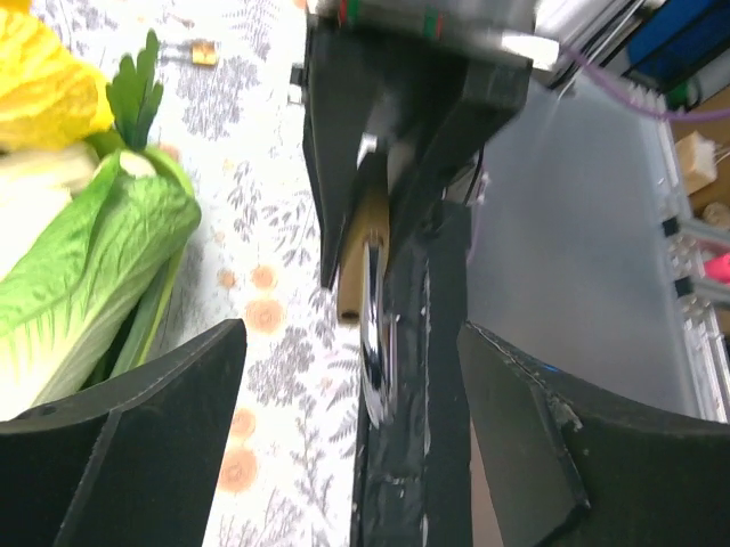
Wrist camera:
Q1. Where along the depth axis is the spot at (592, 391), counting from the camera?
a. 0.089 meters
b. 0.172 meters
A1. a

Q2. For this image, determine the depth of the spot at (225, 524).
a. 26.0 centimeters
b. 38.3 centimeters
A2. b

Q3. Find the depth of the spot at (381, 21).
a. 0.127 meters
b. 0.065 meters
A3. a

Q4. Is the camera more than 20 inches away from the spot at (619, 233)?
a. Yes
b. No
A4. a

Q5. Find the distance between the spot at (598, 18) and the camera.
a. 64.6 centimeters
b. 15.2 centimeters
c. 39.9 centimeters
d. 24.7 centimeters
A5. a

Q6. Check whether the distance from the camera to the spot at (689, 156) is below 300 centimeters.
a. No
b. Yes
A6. b

